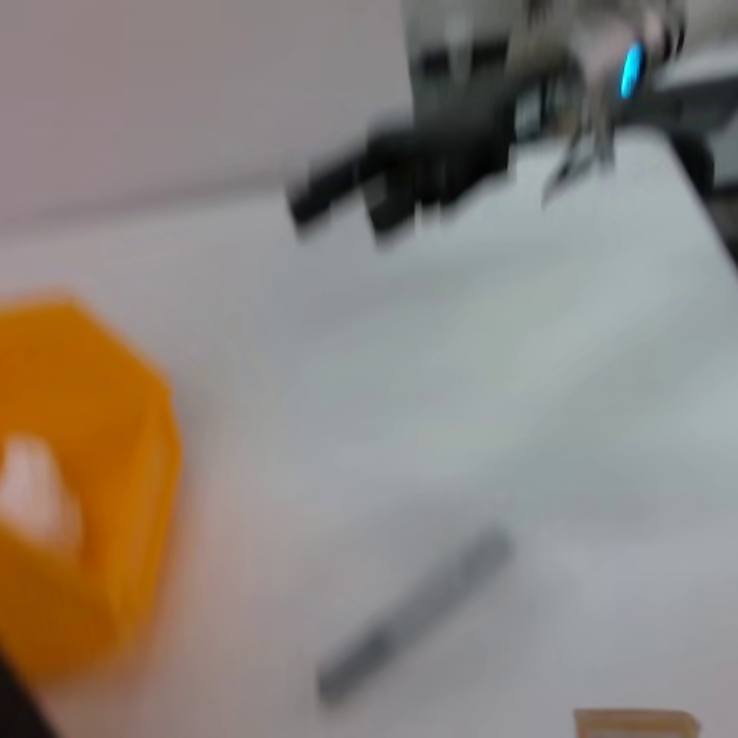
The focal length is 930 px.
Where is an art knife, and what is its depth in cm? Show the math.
Pixel: (411, 617)
Endpoints: (319, 693), (509, 535)
Size in pixels = sqrt((509 - 319)**2 + (693 - 535)**2) = 247 px
True size ~ 11.6 cm
Depth = focal length * true size / size in pixels = 930 * 11.6 / 247 = 43.7 cm
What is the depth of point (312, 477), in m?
0.517
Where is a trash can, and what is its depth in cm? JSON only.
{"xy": [66, 446], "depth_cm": 50.9}
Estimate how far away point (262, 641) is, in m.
0.439
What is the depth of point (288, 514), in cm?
49.9
